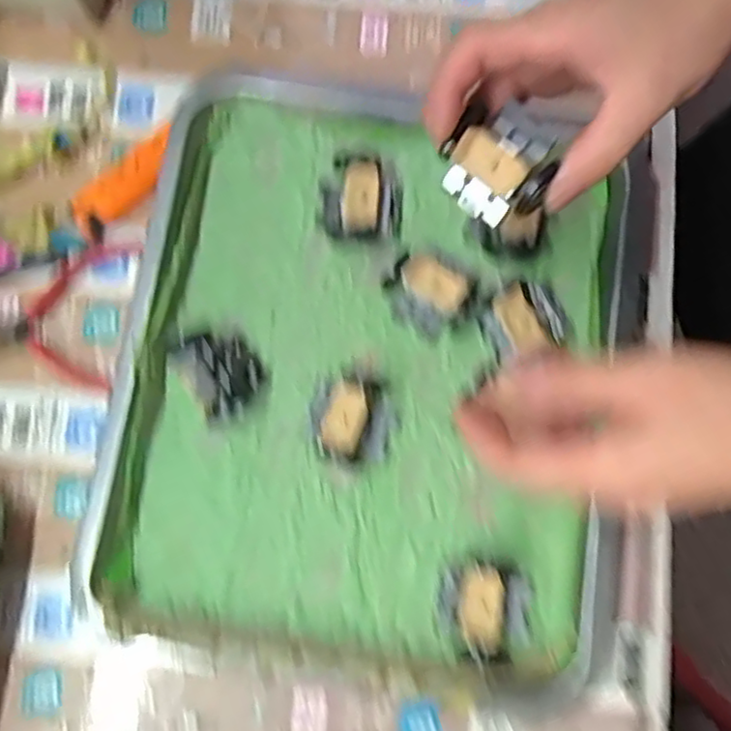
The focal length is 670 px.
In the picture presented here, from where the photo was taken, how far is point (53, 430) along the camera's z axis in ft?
1.181

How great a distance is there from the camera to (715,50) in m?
0.253

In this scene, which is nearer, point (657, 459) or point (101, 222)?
point (657, 459)

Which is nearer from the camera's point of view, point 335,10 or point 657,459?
point 657,459

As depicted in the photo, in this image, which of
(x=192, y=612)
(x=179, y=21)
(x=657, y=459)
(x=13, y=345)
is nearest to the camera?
(x=657, y=459)

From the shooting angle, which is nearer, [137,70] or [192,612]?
[192,612]

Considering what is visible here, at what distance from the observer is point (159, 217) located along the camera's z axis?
14.26 inches

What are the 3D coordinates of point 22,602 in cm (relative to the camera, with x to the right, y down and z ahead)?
(-17.7, 12.3, 34.5)

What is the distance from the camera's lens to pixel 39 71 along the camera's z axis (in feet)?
1.306

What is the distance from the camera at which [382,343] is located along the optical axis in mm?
368

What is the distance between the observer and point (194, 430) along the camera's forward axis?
1.141 feet

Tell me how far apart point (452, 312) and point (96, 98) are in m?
0.247

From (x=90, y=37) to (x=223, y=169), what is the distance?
121 millimetres

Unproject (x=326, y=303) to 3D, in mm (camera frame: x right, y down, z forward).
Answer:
(-22, -35, 371)

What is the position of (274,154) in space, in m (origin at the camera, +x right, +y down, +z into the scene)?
(-0.053, -0.122, 0.384)

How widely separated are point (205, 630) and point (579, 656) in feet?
0.596

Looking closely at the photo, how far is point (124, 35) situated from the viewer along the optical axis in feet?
1.315

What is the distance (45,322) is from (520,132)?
26.7 cm

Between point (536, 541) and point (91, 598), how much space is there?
223 millimetres

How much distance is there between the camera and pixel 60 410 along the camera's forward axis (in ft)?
1.188

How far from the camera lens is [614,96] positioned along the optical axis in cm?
25.2

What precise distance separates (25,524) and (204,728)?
0.140m

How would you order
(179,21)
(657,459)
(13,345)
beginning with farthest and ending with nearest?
(179,21) → (13,345) → (657,459)
